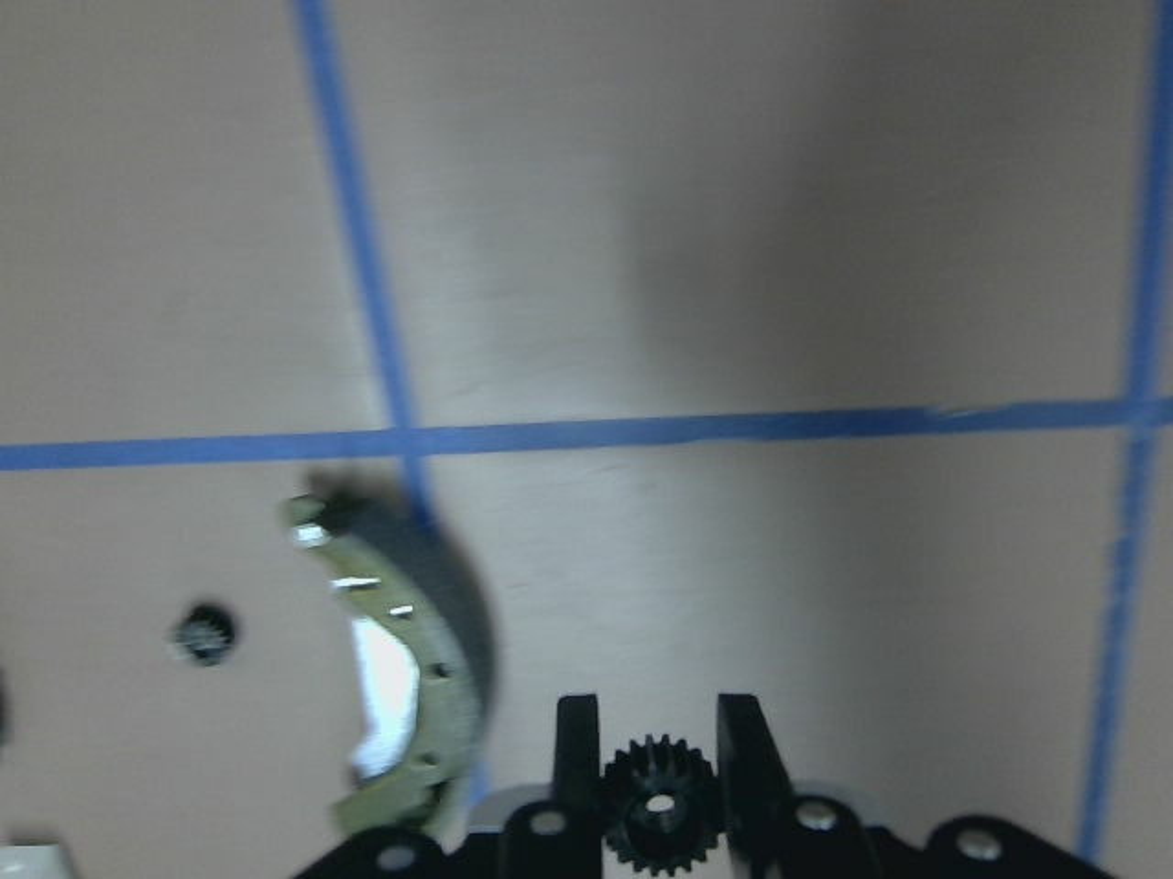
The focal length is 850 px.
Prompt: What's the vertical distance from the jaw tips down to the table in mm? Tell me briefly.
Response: I'd estimate 134mm.

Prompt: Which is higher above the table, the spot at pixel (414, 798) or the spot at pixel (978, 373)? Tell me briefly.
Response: It's the spot at pixel (414, 798).

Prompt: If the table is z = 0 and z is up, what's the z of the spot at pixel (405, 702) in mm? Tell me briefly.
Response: It's 18mm up.

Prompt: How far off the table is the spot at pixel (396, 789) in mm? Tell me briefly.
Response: Its height is 19mm.

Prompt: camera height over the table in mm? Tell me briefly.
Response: It's 261mm up.

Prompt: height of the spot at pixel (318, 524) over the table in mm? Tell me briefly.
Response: It's 18mm up.

